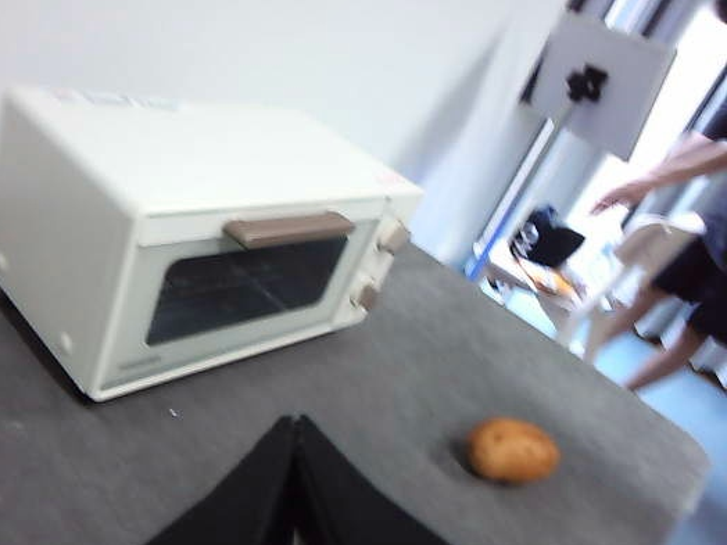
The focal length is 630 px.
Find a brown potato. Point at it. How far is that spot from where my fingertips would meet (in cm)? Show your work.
Where the fingertips would meet: pixel (298, 461), depth: about 12.3 cm
Brown potato: pixel (509, 448), depth: about 60.7 cm
Ahead = object depth - fingertip depth = 60.7 - 12.3 = 48.4 cm
Right of the fingertips: about 20.7 cm
Down from the fingertips: about 10.4 cm
Distance = sqrt(ahead^2 + right^2 + down^2) = sqrt(48.4^2 + 20.7^2 + 10.4^2) = 53.7 cm
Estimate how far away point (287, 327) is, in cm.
65.3
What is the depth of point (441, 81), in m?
1.31
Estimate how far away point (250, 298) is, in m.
0.57
